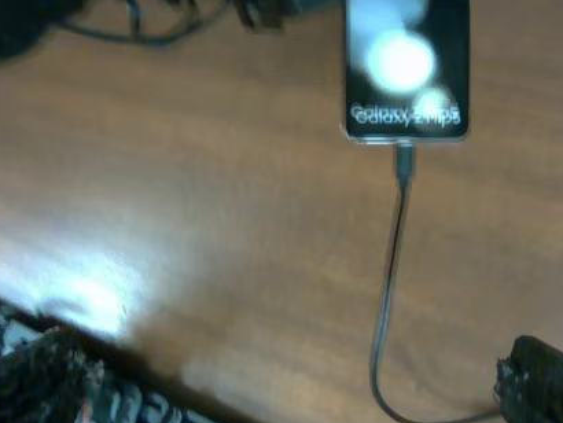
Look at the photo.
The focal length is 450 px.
how far is the hand from the phone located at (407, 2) at the finger tips
Answer in centimeters. Answer in JSON.
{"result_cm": 21.3}

